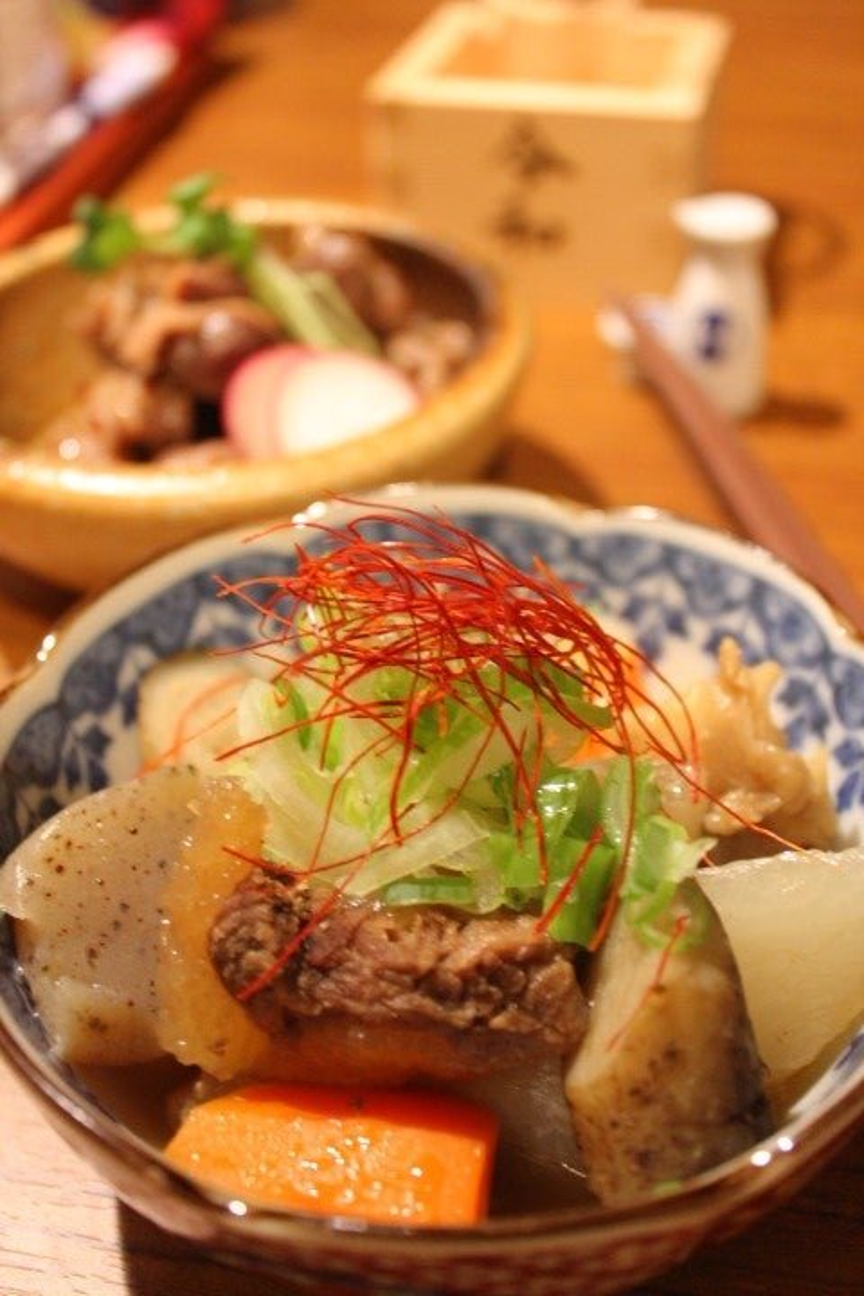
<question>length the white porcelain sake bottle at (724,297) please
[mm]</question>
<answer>~50 millimeters</answer>
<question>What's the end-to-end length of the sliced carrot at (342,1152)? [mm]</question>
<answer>~38 millimeters</answer>
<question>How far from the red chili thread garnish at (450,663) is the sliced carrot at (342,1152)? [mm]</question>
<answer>~67 millimeters</answer>
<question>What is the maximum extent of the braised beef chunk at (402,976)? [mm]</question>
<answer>~46 millimeters</answer>
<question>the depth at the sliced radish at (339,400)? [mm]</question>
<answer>~395 millimeters</answer>
